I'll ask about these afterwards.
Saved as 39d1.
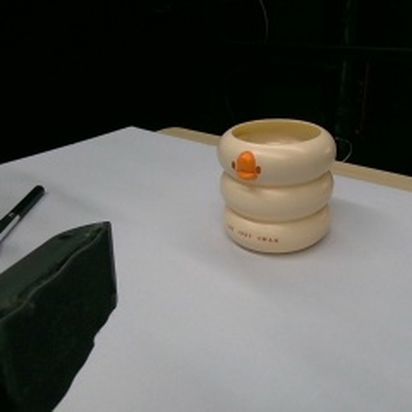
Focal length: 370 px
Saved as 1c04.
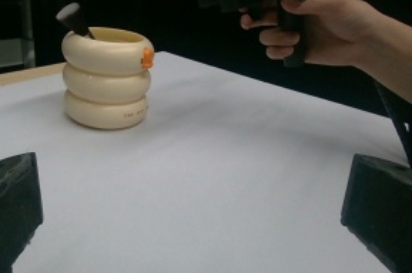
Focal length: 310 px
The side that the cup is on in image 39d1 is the right.
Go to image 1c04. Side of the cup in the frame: left.
